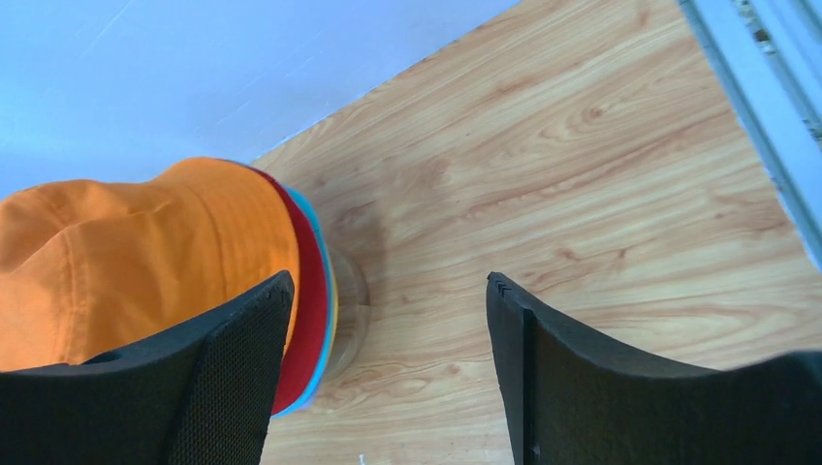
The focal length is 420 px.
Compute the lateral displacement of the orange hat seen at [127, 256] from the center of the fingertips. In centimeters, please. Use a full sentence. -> Laterally, the orange hat seen at [127, 256] lies away from the gripper tips by 15.8cm to the left.
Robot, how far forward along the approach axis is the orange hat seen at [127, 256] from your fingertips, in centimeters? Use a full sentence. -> In the pointing direction, the distance still to close between the jaws and the orange hat seen at [127, 256] is 6.3cm.
